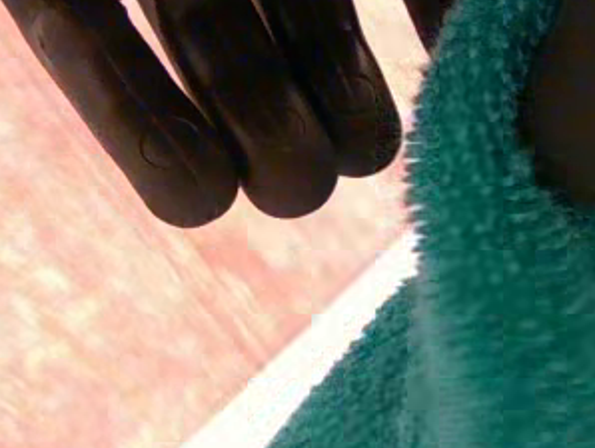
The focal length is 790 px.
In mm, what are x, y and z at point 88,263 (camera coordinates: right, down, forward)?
(-157, 30, 616)

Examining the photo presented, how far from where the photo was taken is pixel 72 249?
0.611 meters

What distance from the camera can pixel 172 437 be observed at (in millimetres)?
653

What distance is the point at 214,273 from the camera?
26.07 inches

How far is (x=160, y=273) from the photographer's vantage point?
0.642 metres

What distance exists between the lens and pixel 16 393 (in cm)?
59.9

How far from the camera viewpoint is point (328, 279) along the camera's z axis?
27.96 inches

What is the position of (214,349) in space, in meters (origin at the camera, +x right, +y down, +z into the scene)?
(-0.068, 0.104, 0.665)

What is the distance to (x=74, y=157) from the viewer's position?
60.9 cm

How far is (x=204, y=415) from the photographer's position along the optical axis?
0.664m

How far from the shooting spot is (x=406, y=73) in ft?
2.447

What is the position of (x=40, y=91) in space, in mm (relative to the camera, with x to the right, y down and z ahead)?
(-187, -98, 597)
